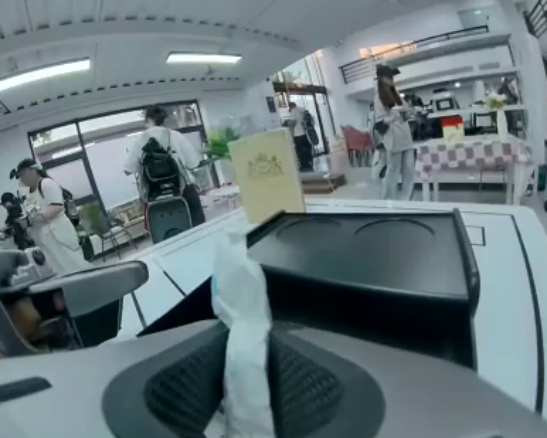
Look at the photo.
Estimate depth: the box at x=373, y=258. Approx. 0.19 metres.
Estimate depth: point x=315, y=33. Approx. 3.13 metres.
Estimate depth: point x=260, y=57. Approx. 3.53 metres.
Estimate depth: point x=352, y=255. Approx. 0.20 metres.
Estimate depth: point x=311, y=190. Approx. 4.11 metres.
